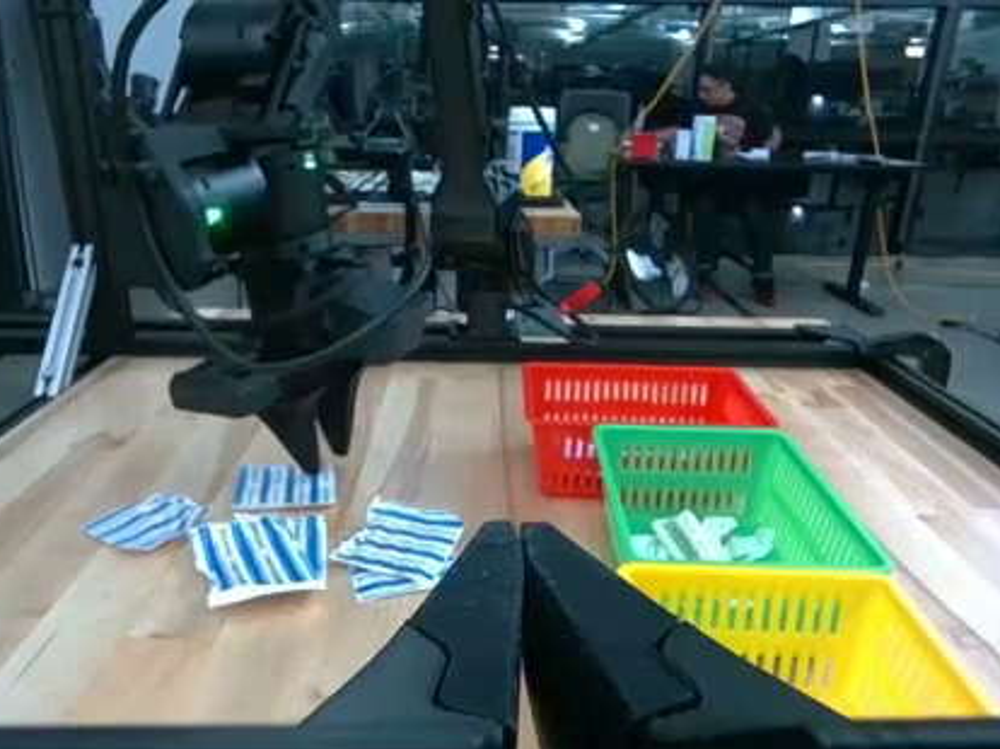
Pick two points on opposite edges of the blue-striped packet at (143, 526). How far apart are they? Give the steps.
Physical span ≈ 5.8 cm
Endpoints: (102, 542), (199, 505)
Apparent span = √((199 − 102)² + (542 − 505)²) = 104 px
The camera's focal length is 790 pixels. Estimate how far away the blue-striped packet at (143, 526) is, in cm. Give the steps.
Distance = focal length × physical span ÷ apparent span = 790 × 5.8 ÷ 104 = 44.1 cm
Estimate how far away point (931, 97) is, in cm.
407.3
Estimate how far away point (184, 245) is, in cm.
37.4
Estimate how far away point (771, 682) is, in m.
0.065
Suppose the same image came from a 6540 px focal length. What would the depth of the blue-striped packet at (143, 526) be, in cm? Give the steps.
Distance = focal length × physical span ÷ apparent span = 6540 × 5.8 ÷ 104 = 364.7 cm
